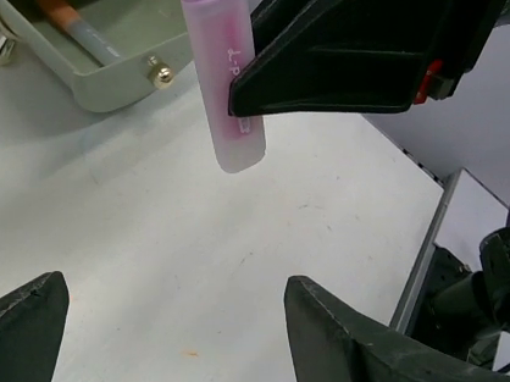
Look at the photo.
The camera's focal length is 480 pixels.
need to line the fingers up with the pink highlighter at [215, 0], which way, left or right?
right
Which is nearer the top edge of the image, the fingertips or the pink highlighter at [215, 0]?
the pink highlighter at [215, 0]
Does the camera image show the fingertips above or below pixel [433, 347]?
above
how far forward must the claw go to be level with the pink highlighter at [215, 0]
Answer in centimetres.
7.5
